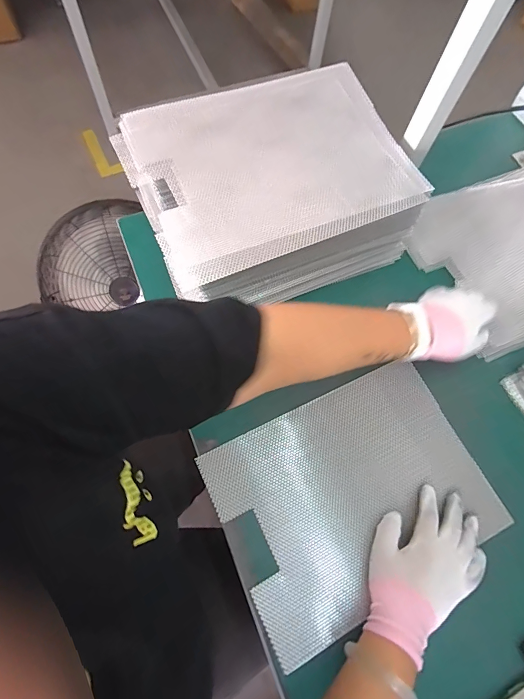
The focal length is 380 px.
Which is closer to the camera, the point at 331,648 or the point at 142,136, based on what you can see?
the point at 331,648

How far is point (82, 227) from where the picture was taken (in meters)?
0.986

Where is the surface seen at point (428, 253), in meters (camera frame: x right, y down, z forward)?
(0.263, -0.151, 0.594)

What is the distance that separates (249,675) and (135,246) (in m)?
0.672

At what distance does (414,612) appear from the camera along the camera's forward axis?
15.43 inches

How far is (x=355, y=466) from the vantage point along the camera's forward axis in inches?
19.61

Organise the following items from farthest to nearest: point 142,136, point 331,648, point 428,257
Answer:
point 428,257
point 142,136
point 331,648

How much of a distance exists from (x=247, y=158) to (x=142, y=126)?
0.142 m

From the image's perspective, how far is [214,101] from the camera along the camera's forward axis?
504 millimetres

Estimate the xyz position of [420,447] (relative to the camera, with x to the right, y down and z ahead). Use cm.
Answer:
(21.5, 13.3, 50.9)

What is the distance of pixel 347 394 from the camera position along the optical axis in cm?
52.1

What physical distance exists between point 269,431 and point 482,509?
285mm

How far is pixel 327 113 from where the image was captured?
51.8 centimetres

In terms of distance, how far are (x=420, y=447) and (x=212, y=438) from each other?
28.0 cm

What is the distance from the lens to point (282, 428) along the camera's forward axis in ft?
1.644

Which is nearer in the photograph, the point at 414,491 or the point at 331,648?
the point at 331,648

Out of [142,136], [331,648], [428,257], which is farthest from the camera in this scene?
[428,257]

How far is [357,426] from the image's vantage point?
0.516 metres

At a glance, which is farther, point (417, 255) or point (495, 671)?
point (417, 255)

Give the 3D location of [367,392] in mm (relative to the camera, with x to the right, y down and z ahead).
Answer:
(147, 60, 524)

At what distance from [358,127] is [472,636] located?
27.01 inches

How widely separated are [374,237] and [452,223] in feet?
0.586

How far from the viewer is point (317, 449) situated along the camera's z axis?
1.646 feet
